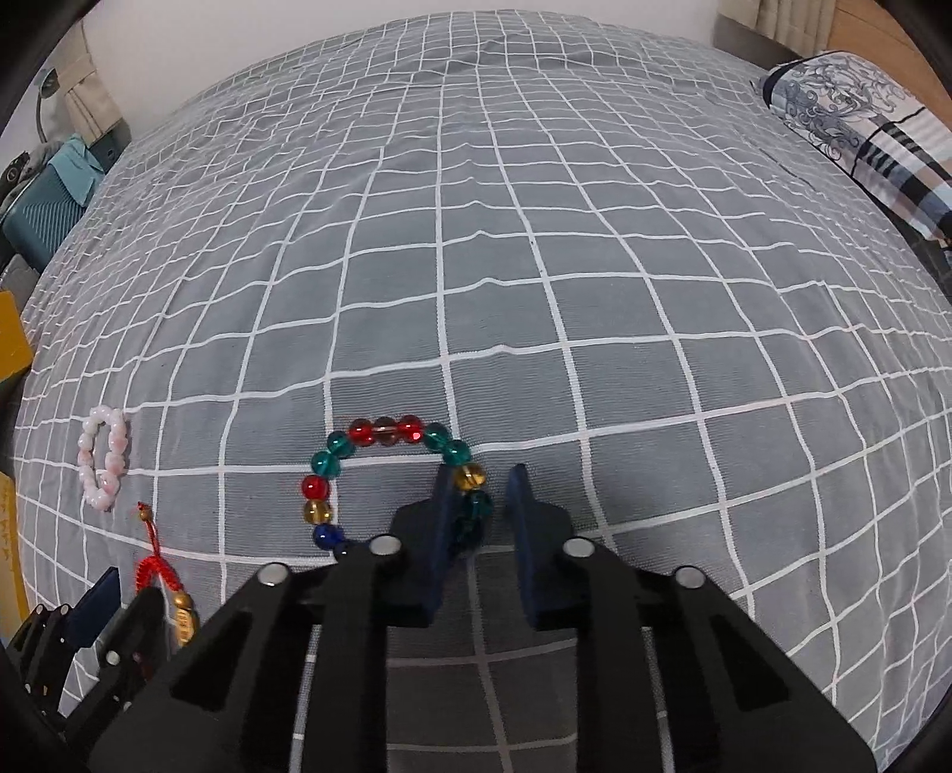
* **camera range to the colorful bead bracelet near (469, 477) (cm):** 11.6
